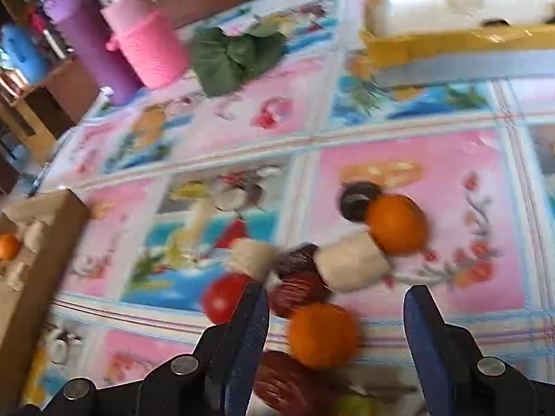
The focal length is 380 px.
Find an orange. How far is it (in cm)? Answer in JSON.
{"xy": [394, 218], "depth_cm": 18.4}
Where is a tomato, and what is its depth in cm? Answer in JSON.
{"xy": [221, 299], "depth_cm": 18.7}
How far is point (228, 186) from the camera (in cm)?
28.3
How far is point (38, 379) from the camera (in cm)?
21.5
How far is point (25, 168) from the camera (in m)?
2.831
